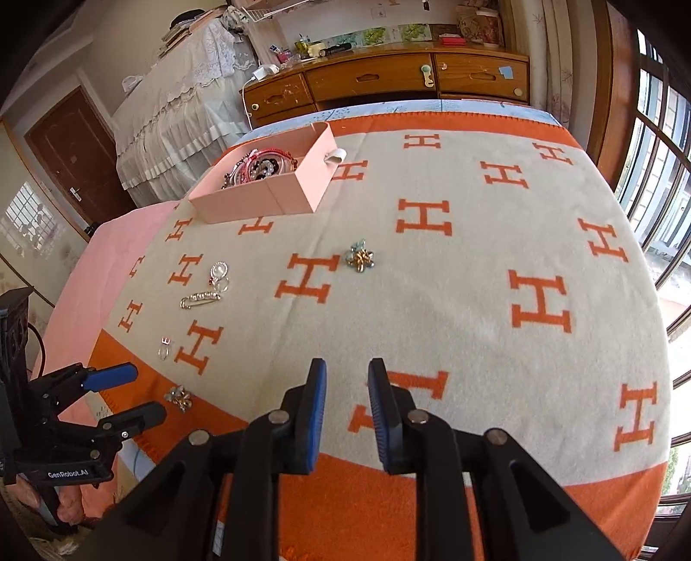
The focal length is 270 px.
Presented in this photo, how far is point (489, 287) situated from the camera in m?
0.160

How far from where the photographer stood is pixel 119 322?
270mm

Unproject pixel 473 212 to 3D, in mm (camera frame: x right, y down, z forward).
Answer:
(107, -72, 197)

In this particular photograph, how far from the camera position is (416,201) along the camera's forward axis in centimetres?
22.1

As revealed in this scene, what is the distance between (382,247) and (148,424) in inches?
8.74

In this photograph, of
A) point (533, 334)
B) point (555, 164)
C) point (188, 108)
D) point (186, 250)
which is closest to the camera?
point (533, 334)

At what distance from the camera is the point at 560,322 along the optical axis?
0.130 m

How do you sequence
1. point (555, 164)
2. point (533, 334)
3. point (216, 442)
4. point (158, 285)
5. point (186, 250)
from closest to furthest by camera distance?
point (216, 442)
point (533, 334)
point (555, 164)
point (158, 285)
point (186, 250)

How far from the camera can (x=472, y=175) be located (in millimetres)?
224

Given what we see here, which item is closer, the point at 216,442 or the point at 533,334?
the point at 216,442

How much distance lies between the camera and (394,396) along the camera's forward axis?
0.304 feet

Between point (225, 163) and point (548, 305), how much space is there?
418 millimetres

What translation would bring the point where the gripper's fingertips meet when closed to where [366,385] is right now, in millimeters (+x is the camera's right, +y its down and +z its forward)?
(11, 15, 20)

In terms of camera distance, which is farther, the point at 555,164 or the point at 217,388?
the point at 555,164

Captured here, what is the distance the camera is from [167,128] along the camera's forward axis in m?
1.001

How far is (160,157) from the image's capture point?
1.168m

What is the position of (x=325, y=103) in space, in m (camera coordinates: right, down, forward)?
(-0.086, -0.807, 0.879)

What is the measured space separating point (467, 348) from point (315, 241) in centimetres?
15.1

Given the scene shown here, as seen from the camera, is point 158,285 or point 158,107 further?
point 158,107

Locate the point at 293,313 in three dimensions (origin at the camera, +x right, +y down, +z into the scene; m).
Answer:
(-0.039, 0.011, 0.192)

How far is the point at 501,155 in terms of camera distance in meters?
0.232

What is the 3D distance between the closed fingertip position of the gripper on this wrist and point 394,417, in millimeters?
52

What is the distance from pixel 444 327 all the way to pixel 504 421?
0.069 meters

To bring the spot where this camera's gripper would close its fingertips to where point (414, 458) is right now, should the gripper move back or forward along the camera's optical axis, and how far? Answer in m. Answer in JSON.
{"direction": "back", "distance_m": 0.061}

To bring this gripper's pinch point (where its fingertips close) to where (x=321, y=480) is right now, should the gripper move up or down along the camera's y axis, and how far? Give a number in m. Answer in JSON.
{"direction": "down", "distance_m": 0.068}

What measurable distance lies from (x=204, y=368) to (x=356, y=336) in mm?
129

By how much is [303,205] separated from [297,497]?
0.794ft
